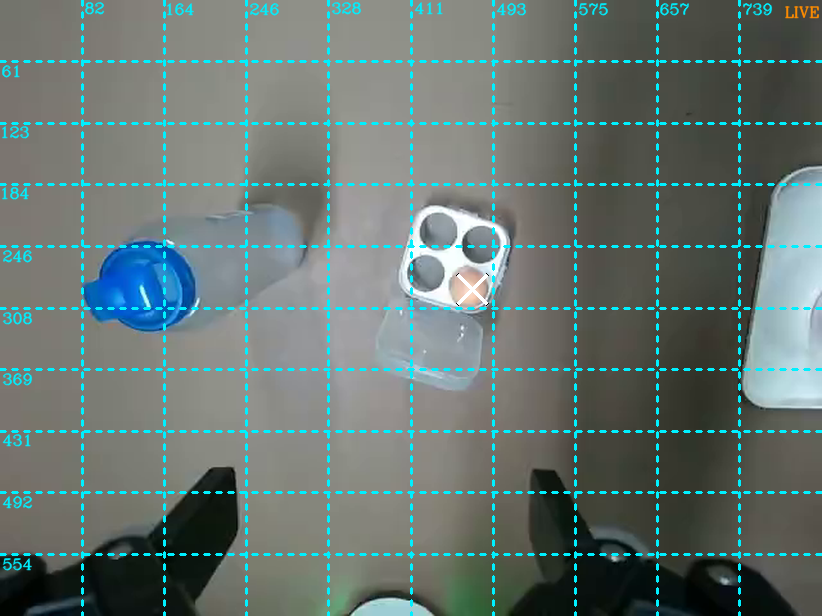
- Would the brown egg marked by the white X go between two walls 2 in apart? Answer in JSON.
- {"value": true}
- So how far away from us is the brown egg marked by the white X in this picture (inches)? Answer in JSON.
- {"value_in": 20.2}
